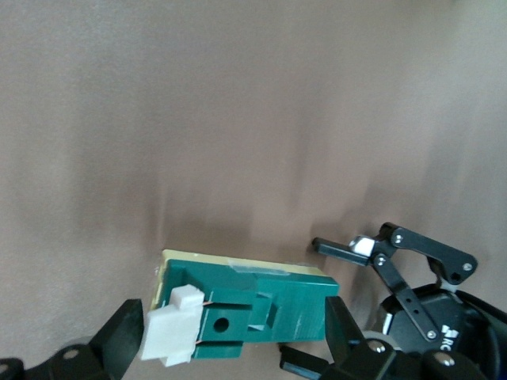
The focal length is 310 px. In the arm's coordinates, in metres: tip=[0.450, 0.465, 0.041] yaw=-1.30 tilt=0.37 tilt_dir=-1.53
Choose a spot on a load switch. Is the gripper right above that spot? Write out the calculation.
Load switch: pixel (253, 317)
Going straight down, the gripper lands at: (235, 302)
Gap right in the image: about 0.015 m
Gap up in the image: about -0.020 m
Image right, in the arm's axes = (cos(yaw), sin(yaw)) = (cos(-1.30), sin(-1.30)) = (0.267, -0.964)
Image up, in the arm's axes = (-sin(yaw), cos(yaw)) = (0.964, 0.267)
Move = gap right * image right + gap up * image up = 0.015 * (0.267, -0.964) + (-0.020) * (0.964, 0.267) = (-0.015, -0.020) m
Goal = tip + move = (0.450, 0.465) + (-0.015, -0.020) = (0.435, 0.445) m
Length of the move = sqrt((-0.015)^2 + (-0.020)^2) = 0.025 m
Lined up (within 0.02 m)? 0.025 >= 0.02, so no
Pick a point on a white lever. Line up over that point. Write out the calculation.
White lever: pixel (170, 328)
Going straight down, the gripper lands at: (235, 302)
Gap right in the image: about -0.034 m
Gap up in the image: about -0.002 m
Image right, in the arm's axes = (cos(yaw), sin(yaw)) = (cos(-1.30), sin(-1.30)) = (0.267, -0.964)
Image up, in the arm's axes = (-sin(yaw), cos(yaw)) = (0.964, 0.267)
Move = gap right * image right + gap up * image up = -0.034 * (0.267, -0.964) + (-0.002) * (0.964, 0.267) = (-0.011, 0.032) m
Goal = tip + move = (0.450, 0.465) + (-0.011, 0.032) = (0.439, 0.497) m
Length of the move = sqrt((-0.011)^2 + 0.032^2) = 0.034 m
Lined up before moving (within 0.02 m)? 0.034 >= 0.02, so no
